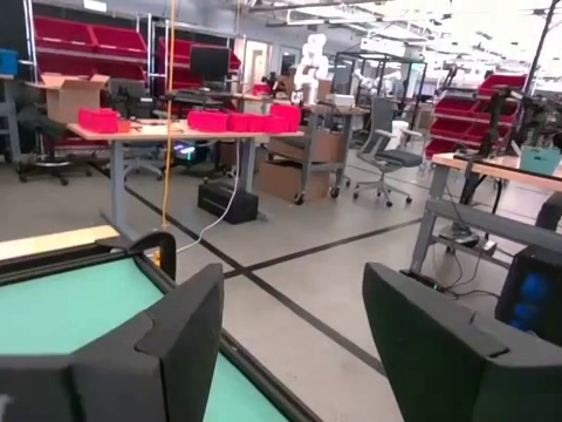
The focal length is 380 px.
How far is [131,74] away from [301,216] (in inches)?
86.80

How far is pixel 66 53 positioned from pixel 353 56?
318.0 centimetres

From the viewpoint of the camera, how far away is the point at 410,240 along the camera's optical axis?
3174 millimetres

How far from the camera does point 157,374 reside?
54 mm

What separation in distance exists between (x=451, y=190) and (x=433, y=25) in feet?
9.803

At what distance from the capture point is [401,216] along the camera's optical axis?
3.680m

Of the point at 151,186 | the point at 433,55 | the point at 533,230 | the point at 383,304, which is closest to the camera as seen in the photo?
the point at 383,304

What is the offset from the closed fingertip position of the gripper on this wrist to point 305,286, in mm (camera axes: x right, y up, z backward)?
(138, -439, -2191)

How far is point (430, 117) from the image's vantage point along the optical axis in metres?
4.972

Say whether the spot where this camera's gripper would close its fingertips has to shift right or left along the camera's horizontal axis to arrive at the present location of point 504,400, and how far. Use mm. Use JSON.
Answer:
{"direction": "right", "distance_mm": 28}

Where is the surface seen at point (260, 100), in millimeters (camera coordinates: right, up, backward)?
(-195, 1021, -3490)

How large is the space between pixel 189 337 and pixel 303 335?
190.3 centimetres

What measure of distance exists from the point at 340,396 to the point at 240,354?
128.0 cm

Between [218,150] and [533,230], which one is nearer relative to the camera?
[533,230]

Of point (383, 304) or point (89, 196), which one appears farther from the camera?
point (89, 196)

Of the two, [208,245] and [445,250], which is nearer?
[208,245]

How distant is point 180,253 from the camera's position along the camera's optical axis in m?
2.453

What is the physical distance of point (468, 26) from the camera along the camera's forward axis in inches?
176.47

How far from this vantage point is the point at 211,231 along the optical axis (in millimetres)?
2836

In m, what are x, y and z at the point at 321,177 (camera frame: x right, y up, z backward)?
(0.387, 0.324, -3.726)

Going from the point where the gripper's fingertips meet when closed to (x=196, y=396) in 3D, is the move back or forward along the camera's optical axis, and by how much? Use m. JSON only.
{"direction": "back", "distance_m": 0.034}

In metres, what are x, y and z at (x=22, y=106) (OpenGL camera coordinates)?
(-2.294, 0.931, -3.190)

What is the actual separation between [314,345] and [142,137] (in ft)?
4.930

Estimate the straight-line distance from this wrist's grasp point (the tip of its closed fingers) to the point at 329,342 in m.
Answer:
1.867

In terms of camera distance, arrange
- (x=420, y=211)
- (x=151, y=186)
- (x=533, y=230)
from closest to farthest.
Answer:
1. (x=533, y=230)
2. (x=151, y=186)
3. (x=420, y=211)

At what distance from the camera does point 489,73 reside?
14.967 feet

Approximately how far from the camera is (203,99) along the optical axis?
337.7cm
